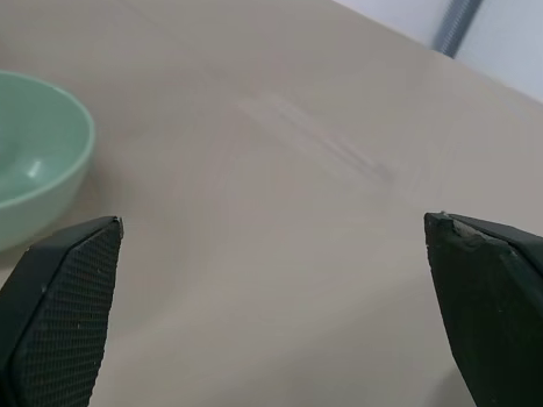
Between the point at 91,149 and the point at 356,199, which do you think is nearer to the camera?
the point at 91,149

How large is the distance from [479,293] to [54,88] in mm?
269

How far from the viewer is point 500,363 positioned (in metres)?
0.075

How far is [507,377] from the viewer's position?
7.3 centimetres

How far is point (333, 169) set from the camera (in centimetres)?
38.5

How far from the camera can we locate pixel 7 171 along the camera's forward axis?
0.267 meters

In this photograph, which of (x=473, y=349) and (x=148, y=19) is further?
(x=148, y=19)

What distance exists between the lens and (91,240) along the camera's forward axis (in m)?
0.081

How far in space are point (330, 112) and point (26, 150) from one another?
11.49 inches

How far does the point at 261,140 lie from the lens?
1.276 ft

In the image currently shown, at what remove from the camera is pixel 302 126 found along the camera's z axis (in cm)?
42.8

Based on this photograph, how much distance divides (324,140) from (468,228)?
33.5 centimetres

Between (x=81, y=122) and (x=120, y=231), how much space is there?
18.6 centimetres

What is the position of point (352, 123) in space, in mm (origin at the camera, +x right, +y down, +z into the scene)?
(80, -79, 461)

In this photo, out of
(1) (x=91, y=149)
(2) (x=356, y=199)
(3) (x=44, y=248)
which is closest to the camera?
(3) (x=44, y=248)

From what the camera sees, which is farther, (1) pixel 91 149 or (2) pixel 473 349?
(1) pixel 91 149

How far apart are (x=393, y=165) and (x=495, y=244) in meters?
0.348

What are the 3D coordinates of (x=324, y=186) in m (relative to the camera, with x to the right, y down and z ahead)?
(0.041, -0.014, 0.362)

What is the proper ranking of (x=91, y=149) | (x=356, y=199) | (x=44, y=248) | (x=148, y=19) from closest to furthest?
1. (x=44, y=248)
2. (x=91, y=149)
3. (x=356, y=199)
4. (x=148, y=19)

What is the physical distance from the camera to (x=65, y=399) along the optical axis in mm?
68

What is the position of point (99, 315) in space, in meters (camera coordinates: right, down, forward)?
(-0.032, 0.021, 0.084)

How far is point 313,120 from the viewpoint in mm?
442
